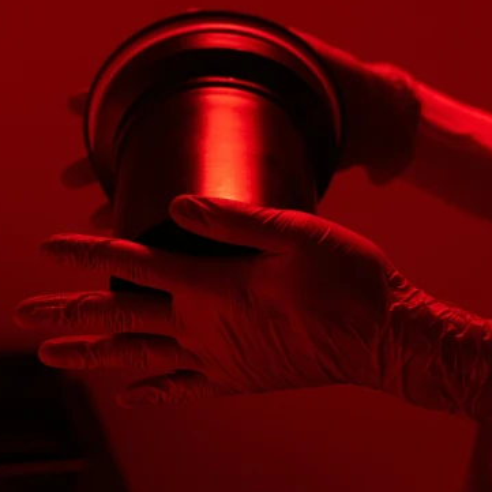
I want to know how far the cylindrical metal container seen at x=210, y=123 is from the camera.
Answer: 65.3 cm.
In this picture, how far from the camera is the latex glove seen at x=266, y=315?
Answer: 67.0 cm.
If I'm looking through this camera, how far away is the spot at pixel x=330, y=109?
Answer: 73.1 cm.
